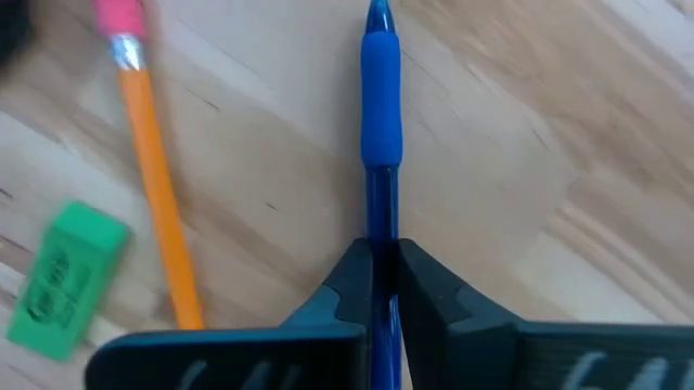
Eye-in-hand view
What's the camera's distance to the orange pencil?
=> approximately 8.6 cm
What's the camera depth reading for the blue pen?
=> approximately 8.7 cm
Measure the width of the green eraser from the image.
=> approximately 1.9 cm
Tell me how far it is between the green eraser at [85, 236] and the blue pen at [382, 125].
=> approximately 8.7 cm
